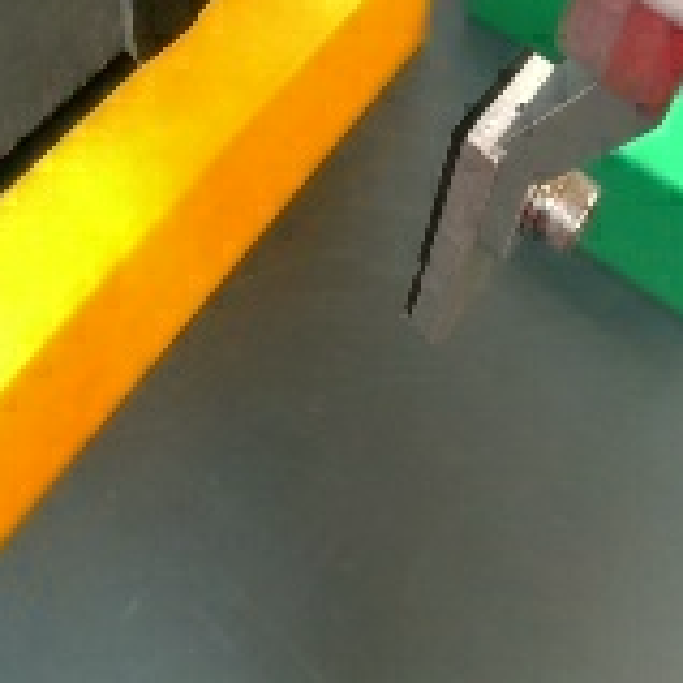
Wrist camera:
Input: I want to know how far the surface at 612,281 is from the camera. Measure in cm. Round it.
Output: 21 centimeters.
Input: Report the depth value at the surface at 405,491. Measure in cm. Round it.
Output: 17 centimeters.
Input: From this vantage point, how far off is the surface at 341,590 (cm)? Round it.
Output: 16 centimeters.
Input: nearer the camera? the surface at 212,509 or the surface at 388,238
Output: The surface at 212,509.
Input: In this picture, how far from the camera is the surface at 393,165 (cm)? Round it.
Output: 22 centimeters.
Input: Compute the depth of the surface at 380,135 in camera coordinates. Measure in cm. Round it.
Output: 23 centimeters.
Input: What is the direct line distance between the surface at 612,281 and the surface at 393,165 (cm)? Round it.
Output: 7 centimeters.
